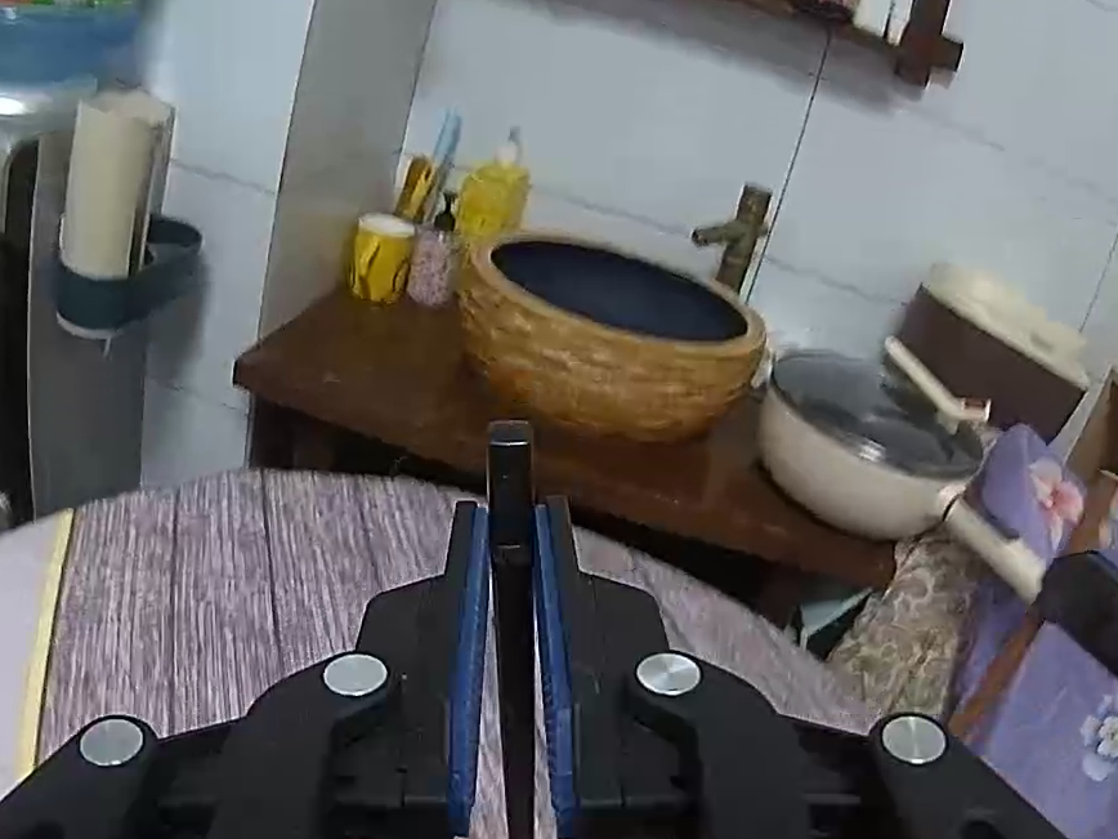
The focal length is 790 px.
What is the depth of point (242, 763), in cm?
6.3
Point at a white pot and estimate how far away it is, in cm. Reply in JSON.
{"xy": [879, 450], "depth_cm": 75.5}
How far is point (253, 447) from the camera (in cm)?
98.9
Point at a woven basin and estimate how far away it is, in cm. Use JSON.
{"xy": [611, 334], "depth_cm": 81.4}
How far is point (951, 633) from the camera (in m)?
0.77
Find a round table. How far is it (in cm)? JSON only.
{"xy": [202, 592], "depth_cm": 52.2}
